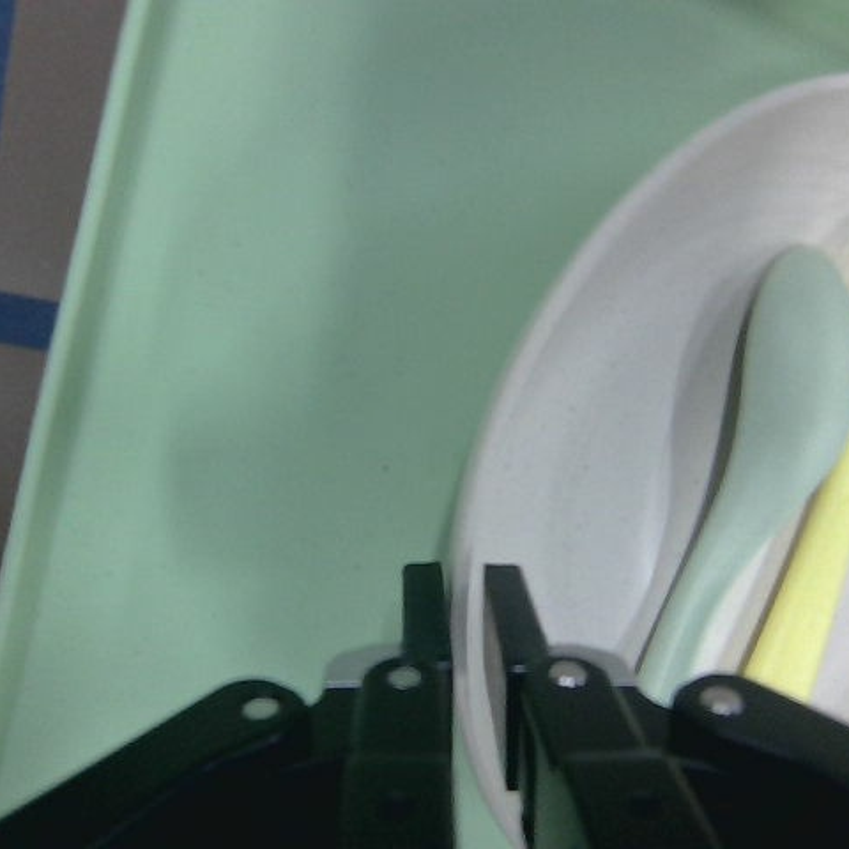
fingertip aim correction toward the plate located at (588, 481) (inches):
right: 1.1 / up: 0.8
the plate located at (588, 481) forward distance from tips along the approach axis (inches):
1.2
